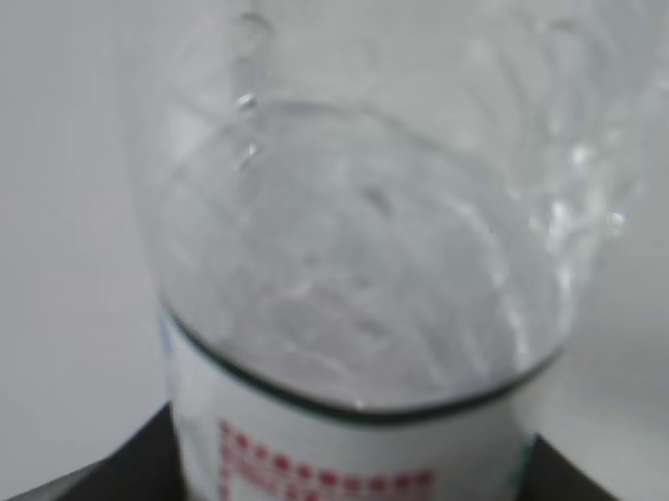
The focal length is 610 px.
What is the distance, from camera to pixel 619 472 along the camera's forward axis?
0.825ft

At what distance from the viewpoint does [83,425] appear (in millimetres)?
289

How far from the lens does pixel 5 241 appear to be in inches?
10.78

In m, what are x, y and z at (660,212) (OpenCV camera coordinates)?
(0.111, -0.013, 0.211)

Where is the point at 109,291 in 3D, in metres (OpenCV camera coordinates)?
(-0.107, 0.019, 0.293)

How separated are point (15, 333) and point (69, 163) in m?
0.08

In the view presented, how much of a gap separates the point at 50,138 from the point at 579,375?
25.1 centimetres

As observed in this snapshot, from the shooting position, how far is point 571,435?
26.6cm

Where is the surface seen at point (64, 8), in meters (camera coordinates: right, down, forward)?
(-0.124, -0.111, 0.280)

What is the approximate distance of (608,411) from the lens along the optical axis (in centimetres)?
24.8

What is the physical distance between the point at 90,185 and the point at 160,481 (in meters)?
0.24

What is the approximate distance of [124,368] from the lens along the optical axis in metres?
0.30

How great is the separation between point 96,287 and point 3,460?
0.276ft

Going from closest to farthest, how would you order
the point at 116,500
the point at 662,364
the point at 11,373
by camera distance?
the point at 116,500, the point at 662,364, the point at 11,373

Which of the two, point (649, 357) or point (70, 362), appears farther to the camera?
point (70, 362)

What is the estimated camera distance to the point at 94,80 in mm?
286

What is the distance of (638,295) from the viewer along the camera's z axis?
0.23 m

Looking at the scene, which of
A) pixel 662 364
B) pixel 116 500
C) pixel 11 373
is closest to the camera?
pixel 116 500

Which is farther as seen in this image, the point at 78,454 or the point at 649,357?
the point at 78,454

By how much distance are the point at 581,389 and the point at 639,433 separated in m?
0.03

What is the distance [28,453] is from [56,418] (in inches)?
0.72

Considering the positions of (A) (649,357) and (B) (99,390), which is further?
(B) (99,390)

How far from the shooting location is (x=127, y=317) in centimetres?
29.7
